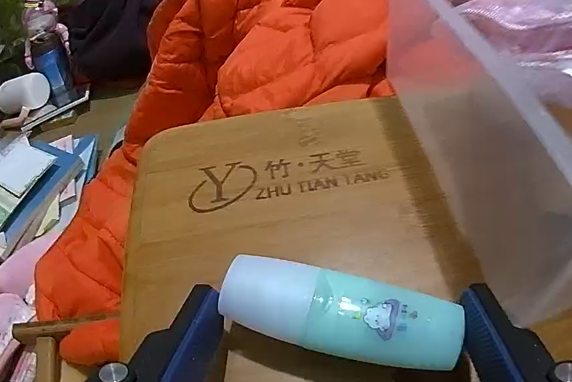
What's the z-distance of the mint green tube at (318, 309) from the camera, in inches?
~4.2 inches.
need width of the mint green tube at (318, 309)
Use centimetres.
~2.3 centimetres.
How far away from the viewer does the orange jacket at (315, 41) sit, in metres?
~0.268 metres.
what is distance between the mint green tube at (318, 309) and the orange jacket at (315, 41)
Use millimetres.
~209 millimetres.
